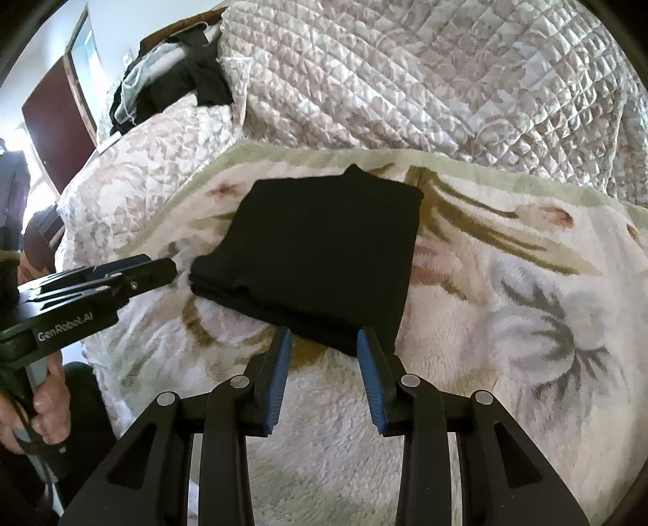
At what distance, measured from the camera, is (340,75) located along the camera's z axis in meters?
0.350

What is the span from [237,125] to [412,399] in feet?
1.914

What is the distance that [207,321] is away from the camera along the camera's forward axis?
0.708 feet

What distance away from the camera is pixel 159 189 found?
1.194 ft

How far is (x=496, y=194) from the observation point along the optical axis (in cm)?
26.3

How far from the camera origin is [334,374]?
6.26 inches

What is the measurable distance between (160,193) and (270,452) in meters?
0.438

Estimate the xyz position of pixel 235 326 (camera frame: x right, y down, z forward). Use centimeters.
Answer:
(-7.7, 4.9, 20.6)

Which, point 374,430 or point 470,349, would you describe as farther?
point 470,349

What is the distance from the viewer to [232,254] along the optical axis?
231 mm

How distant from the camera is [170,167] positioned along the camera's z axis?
37.4cm

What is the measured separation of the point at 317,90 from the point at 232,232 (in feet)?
1.100

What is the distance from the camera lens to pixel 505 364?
0.132m

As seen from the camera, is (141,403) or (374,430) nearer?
(374,430)

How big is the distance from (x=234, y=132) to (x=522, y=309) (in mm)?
586

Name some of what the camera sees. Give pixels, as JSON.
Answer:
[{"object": "dark reddish door", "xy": [53, 125]}]

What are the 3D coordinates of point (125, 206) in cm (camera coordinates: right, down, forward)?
(-33.6, -11.1, 31.5)

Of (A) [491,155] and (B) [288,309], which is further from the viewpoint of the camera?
(A) [491,155]
